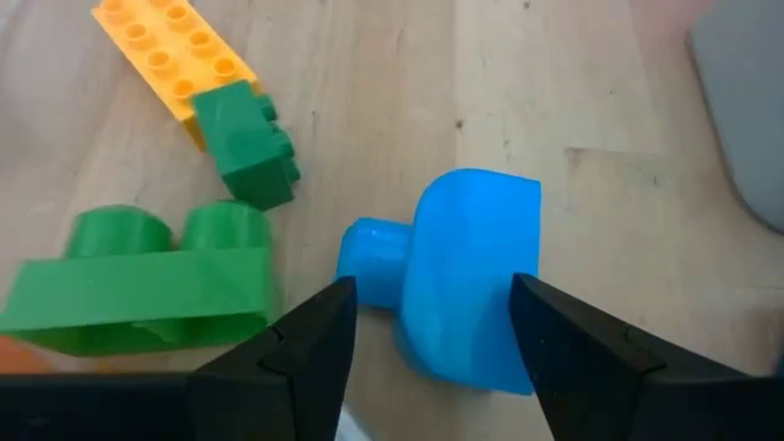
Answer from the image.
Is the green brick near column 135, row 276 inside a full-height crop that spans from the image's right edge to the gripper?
no
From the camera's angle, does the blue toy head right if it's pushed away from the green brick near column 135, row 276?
yes
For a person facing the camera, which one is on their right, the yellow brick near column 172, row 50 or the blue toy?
the yellow brick
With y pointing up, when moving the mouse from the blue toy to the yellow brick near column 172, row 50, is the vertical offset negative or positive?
positive
